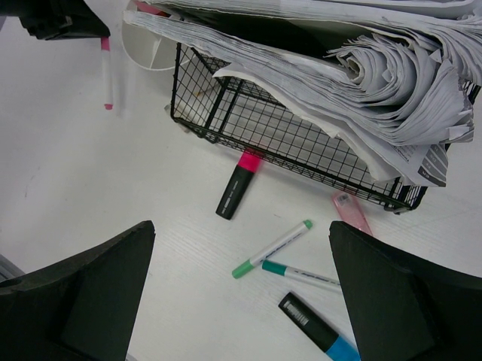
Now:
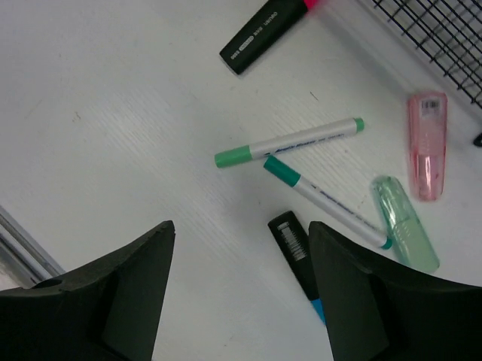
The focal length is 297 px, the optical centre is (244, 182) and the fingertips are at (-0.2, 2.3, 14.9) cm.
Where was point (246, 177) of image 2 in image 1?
[255, 279]
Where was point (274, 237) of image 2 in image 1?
[285, 313]
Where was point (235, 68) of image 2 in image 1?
[226, 217]
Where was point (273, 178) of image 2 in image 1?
[271, 274]
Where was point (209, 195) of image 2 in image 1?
[237, 298]
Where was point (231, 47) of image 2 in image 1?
[220, 207]
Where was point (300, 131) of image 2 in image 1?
[276, 239]
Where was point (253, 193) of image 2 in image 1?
[263, 288]
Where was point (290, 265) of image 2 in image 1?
[301, 329]
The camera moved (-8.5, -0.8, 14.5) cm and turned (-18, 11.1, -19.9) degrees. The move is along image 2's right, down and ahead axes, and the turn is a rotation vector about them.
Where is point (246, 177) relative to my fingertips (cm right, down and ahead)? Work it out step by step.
In image 1: (255, 279)
Lens distortion: small
Corrected for the turn = (255, 279) rotated by (18, -11.1, 19.9) degrees = (182, 173)
Disparity in x = 182 - 246 = -64 px
Pixels from centre = 182 - 244 = -62 px
Depth = (focal length × move right - pixels from centre × move ahead) / disparity = (297 × (-8.5) - (-62) × 14.5) / (-64) = (-2524.5 - (-899)) / (-64) = -1625.5 / (-64) = 25.4 cm
Right of the camera = (x - centre x) × depth / focal length = (246 - 244) × 25.4 / 297 = 0.2 cm
Down from the camera = (y - centre y) × depth / focal length = (177 - 182) × 25.4 / 297 = -0.4 cm
Offset = (right, down, depth) - fingertips = (0.2, -0.4, 25.4) - (-0.2, 2.3, 14.9) = (0.4, -2.7, 10.5) cm
Between the fingers? no
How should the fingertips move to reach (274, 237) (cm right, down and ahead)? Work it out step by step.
In image 1: (285, 313)
Lens distortion: small
Corrected for the turn = (285, 313) rotated by (18, -11.1, 19.9) degrees = (199, 210)
Disparity in x = 199 - 274 = -75 px
Pixels from centre = 199 - 244 = -45 px
Depth = (focal length × move right - pixels from centre × move ahead) / disparity = (297 × (-8.5) - (-45) × 14.5) / (-75) = (-2524.5 - (-652.5)) / (-75) = -1872 / (-75) = 25.0 cm
Right of the camera = (x - centre x) × depth / focal length = (274 - 244) × 25.0 / 297 = 2.5 cm
Down from the camera = (y - centre y) × depth / focal length = (237 - 182) × 25.0 / 297 = 4.6 cm
Offset = (right, down, depth) - fingertips = (2.5, 4.6, 25.0) - (-0.2, 2.3, 14.9) = (2.7, 2.3, 10.1) cm
Between the fingers? no
